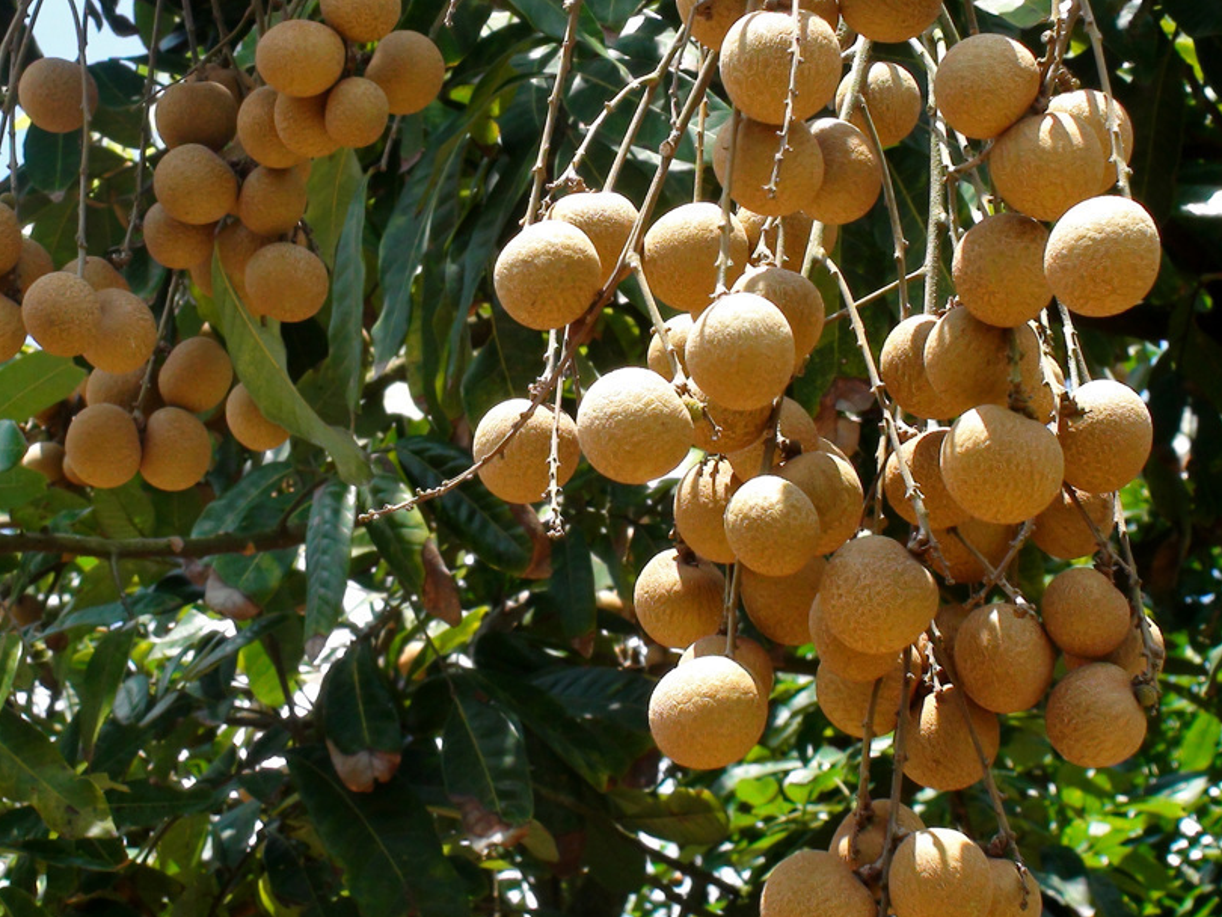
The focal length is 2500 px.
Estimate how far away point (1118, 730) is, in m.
0.514
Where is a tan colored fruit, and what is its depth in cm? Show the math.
Pixel: (706, 712)
Endpoints: (653, 742), (758, 685)
Span in the image = √((758 - 653)² + (742 - 685)²) = 119 px
True span ≈ 2.5 cm
Depth = focal length × true span / span in the image = 2500 × 2.5 / 119 = 52.5 cm
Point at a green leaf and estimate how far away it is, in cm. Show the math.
Pixel: (273, 377)
Endpoints: (213, 255), (355, 483)
Span in the image = √((355 - 213)² + (483 - 255)²) = 269 px
True span ≈ 8.6 cm
Depth = focal length × true span / span in the image = 2500 × 8.6 / 269 = 79.9 cm
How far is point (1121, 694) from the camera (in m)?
0.519
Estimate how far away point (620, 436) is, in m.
0.523
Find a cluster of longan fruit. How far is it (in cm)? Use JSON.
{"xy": [925, 367], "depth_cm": 52.9}
